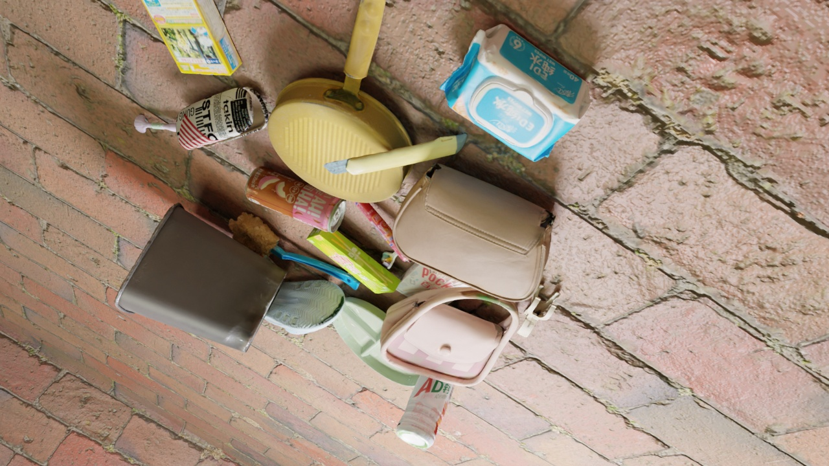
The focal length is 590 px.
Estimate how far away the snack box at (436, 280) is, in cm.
94.9
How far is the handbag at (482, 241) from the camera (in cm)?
77.1
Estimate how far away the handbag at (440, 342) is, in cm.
95.1
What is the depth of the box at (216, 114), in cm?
84.6
